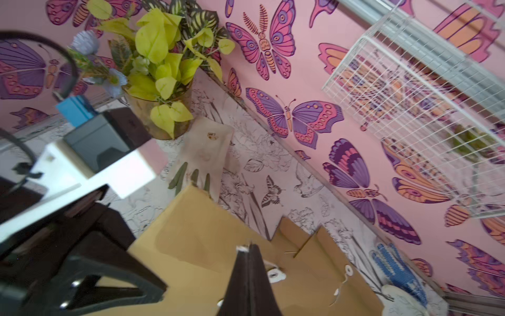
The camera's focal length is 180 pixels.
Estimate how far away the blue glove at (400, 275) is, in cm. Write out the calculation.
Physical size ≈ 6.7 cm
Endpoints: (392, 283), (409, 269)
Apparent size = sqrt((409 - 392)^2 + (283 - 269)^2) = 22 px
Depth = focal length * physical size / apparent size = 180 * 6.7 / 22 = 54.8 cm
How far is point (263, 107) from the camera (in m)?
0.629
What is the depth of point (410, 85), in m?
0.347
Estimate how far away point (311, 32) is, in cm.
40.8
